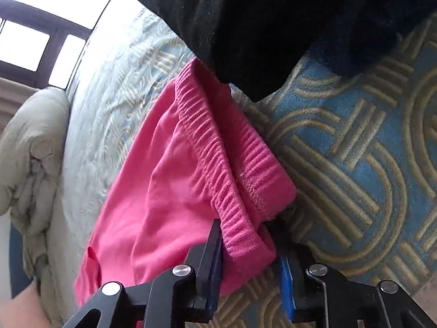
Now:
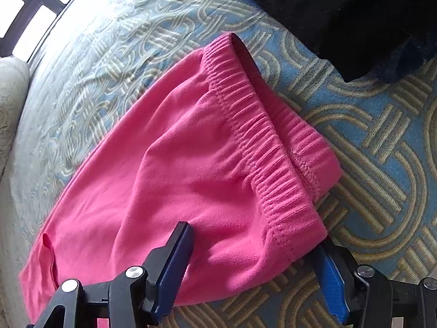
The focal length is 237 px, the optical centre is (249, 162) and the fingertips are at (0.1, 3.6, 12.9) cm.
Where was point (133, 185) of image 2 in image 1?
[145, 205]
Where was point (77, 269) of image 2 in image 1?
[114, 275]
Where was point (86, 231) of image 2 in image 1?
[116, 244]
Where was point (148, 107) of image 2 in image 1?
[147, 134]
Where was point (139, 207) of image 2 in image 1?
[149, 224]
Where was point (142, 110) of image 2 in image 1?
[144, 137]
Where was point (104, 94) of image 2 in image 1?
[125, 119]
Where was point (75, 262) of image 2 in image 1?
[113, 270]
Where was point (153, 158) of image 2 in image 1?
[157, 180]
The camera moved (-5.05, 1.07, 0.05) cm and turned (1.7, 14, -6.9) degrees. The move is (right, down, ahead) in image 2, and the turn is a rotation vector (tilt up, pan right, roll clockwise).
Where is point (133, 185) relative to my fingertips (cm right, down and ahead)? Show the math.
In image 1: (145, 205)
Lens distortion: large, but it mostly cancels out here
With the camera's turn undone = (145, 205) rotated by (-1.7, -14, 6.9) degrees = (59, 201)
Parallax in x = 59 − 133 = -74 px
Pixels from centre = 59 − 249 = -190 px
Depth = (focal length × move right − pixels from centre × move ahead) / parallax = (237 × (-5.05) − (-190) × 0.05) / (-74) = (-1196.85 − (-9.5)) / (-74) = -1187.35 / (-74) = 16.0 cm
Right of the camera ≈ -8.5 cm
Down from the camera ≈ 1.7 cm
From the fingertips = (right, down, depth) − fingertips = (-8.5, 1.7, 16.0) − (0.1, 3.6, 12.9) = (-8.6, -1.9, 3.1) cm
Between the fingers? no
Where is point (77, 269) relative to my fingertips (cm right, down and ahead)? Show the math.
In image 1: (114, 275)
Lens distortion: large, but it mostly cancels out here
With the camera's turn undone = (114, 275) rotated by (-1.7, -14, 6.9) degrees = (2, 284)
Parallax in x = 2 − 77 = -75 px
Pixels from centre = 2 − 249 = -247 px
Depth = (focal length × move right − pixels from centre × move ahead) / parallax = (237 × (-5.05) − (-247) × 0.05) / (-75) = (-1196.85 − (-12.35)) / (-75) = -1184.5 / (-75) = 15.8 cm
Right of the camera ≈ -15.8 cm
Down from the camera ≈ 9.7 cm
From the fingertips = (right, down, depth) − fingertips = (-15.8, 9.7, 15.8) − (0.1, 3.6, 12.9) = (-15.9, 6.1, 2.9) cm
Between the fingers? no
